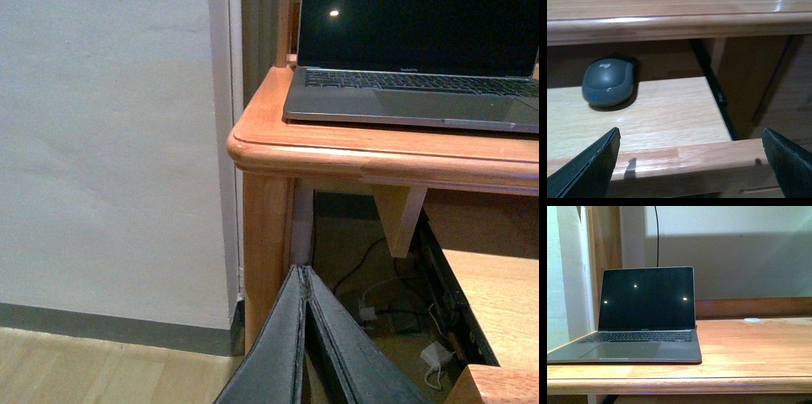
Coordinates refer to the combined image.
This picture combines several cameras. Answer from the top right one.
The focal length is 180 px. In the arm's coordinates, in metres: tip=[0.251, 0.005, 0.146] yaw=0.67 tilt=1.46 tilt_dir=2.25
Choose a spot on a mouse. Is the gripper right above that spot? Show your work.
Mouse: at (608, 88)
Going straight down, the gripper lands at: (686, 170)
Offset right in the picture ≈ -0.076 m
Offset up in the picture ≈ 0.078 m
Picture right, in the arm's axes = (cos(yaw), sin(yaw)) = (cos(0.67), sin(0.67)) = (0.784, 0.621)
Picture up, in the arm's axes = (-sin(yaw), cos(yaw)) = (-0.621, 0.784)
Move = offset right × picture right + offset up × picture up = -0.076 × (0.784, 0.621) + 0.078 × (-0.621, 0.784) = (-0.108, 0.014) m
New position = tip + move = (0.251, 0.005) + (-0.108, 0.014) = (0.143, 0.019) m
Length of the move = √((-0.108)² + 0.014²) = 0.109 m
Lined up (within 0.02 m)? 0.109 ≥ 0.02, so no
